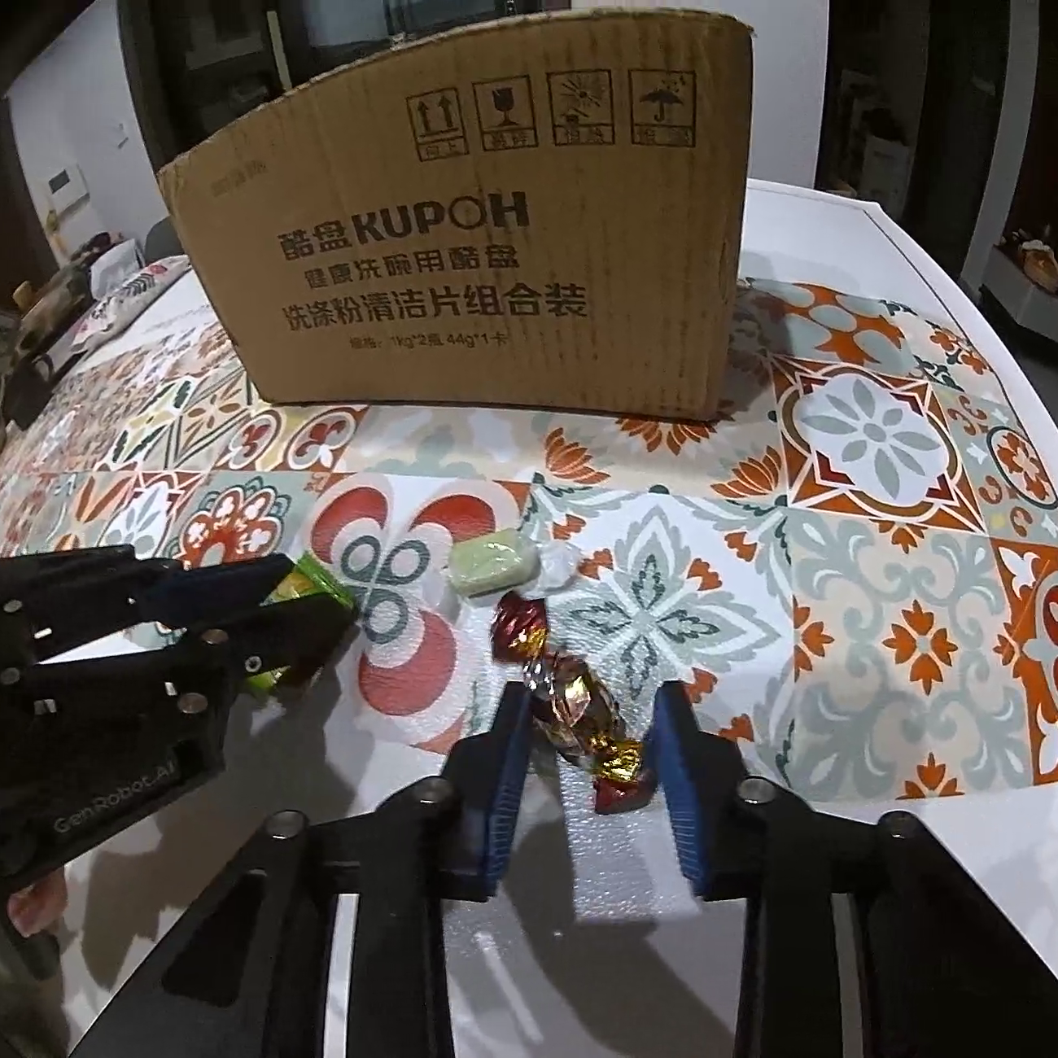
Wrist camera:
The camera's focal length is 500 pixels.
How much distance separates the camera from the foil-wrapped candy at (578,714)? 12.2 cm
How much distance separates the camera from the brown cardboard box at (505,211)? 12.5 cm
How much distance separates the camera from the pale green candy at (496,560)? 15.2 cm
